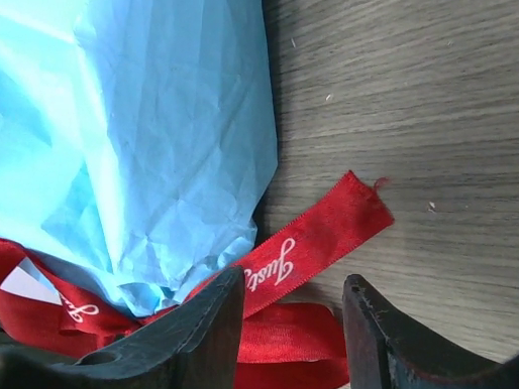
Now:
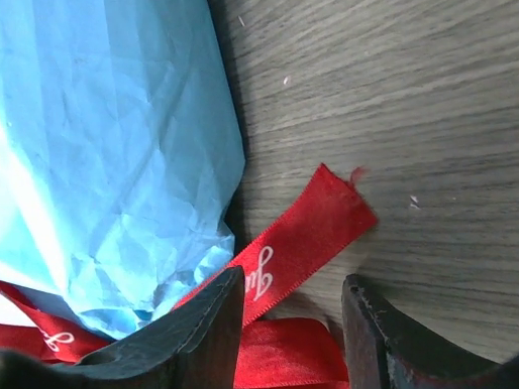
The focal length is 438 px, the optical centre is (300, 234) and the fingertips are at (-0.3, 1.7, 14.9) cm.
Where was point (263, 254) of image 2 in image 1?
[286, 245]
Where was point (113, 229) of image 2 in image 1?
[169, 212]
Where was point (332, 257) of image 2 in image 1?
[351, 251]
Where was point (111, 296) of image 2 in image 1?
[151, 272]
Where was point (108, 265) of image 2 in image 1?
[157, 243]
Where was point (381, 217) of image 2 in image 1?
[400, 218]
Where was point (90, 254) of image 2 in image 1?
[146, 232]
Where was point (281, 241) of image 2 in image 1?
[303, 234]
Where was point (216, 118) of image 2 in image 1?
[263, 124]
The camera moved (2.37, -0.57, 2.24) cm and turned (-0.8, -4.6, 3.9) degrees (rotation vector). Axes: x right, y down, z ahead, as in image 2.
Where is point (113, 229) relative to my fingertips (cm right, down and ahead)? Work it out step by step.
Same point in image 1: (169, 212)
Lens distortion: small
Without the rotation = (169, 212) rotated by (0.8, 4.6, -3.9) degrees = (205, 214)
Parallax in x = 205 - 113 = 92 px
Pixels from centre = 205 - 300 = -95 px
Depth = (focal length * move right - pixels from centre * move ahead) / parallax = (438 * 2.37 - (-95) * 2.24) / 92 = (1038.06 - (-212.8)) / 92 = 1250.86 / 92 = 13.6 cm
Right of the camera = (x - centre x) * depth / focal length = (113 - 300) * 13.6 / 438 = -5.8 cm
Down from the camera = (y - centre y) * depth / focal length = (229 - 234) * 13.6 / 438 = -0.2 cm
Offset = (right, down, depth) - fingertips = (-5.8, -0.2, 13.6) - (-0.3, 1.7, 14.9) = (-5.5, -1.9, -1.3) cm
Between the fingers? no
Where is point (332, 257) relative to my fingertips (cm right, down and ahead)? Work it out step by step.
Same point in image 1: (351, 251)
Lens distortion: small
Without the rotation = (351, 251) rotated by (0.8, 4.6, -3.9) degrees = (388, 240)
Parallax in x = 388 - 332 = 56 px
Pixels from centre = 388 - 300 = 88 px
Depth = (focal length * move right - pixels from centre * move ahead) / parallax = (438 * 2.37 - 88 * 2.24) / 56 = (1038.06 - 197.12) / 56 = 840.94 / 56 = 15.0 cm
Right of the camera = (x - centre x) * depth / focal length = (332 - 300) * 15.0 / 438 = 1.1 cm
Down from the camera = (y - centre y) * depth / focal length = (257 - 234) * 15.0 / 438 = 0.8 cm
Offset = (right, down, depth) - fingertips = (1.1, 0.8, 15.0) - (-0.3, 1.7, 14.9) = (1.4, -0.9, 0.1) cm
Between the fingers? maybe
